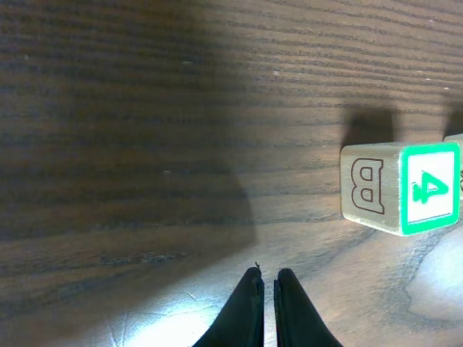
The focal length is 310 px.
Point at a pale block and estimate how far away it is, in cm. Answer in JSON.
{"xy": [398, 174], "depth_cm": 9.9}
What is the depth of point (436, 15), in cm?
14.1
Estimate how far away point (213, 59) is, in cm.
9.9
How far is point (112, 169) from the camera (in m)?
0.089
